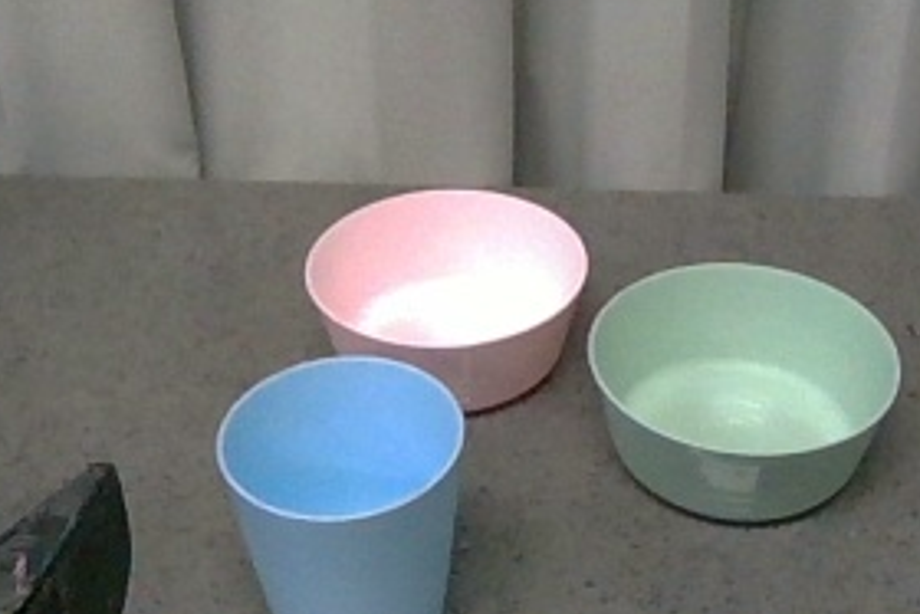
Query: If you cut the picture in two and binned the half without the green bowl at (750, 379), which half, left or right, did you bin?
Result: left
Query: Measuring sideways from the green bowl at (750, 379), which edge of the frame, left or right, could a ruler reach in the shortest distance?
Result: right
